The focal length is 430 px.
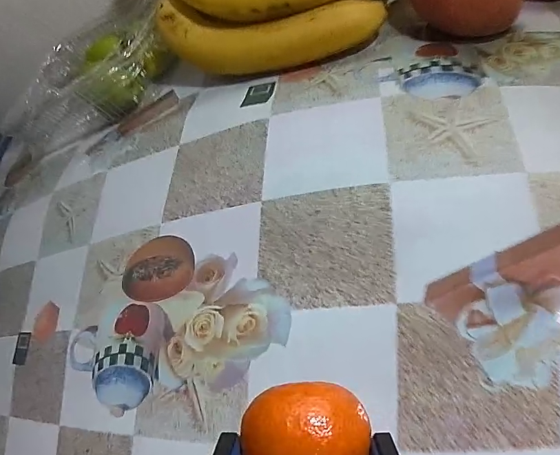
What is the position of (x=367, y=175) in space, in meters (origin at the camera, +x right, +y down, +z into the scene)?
(0.043, -0.027, 0.208)

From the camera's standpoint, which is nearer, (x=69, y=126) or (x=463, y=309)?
(x=463, y=309)

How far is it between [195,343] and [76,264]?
13.0cm

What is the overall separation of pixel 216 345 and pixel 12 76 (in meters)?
0.495

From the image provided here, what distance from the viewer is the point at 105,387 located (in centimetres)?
21.1

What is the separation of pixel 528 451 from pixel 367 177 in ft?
0.474

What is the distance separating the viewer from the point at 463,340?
0.497 ft

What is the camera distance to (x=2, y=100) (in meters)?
0.485

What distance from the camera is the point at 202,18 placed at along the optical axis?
0.941 ft

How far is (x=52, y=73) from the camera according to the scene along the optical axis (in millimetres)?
408

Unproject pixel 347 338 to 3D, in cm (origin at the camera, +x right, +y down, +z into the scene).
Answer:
(2.9, 4.6, 17.2)

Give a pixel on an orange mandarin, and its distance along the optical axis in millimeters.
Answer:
[305, 434], 101 millimeters

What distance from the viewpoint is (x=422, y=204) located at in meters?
0.188

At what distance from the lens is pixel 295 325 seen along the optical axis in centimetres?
18.4

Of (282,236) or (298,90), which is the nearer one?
(282,236)

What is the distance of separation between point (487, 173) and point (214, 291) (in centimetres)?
14.6

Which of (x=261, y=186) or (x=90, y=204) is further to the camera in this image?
(x=90, y=204)

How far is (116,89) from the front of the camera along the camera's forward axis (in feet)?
1.048
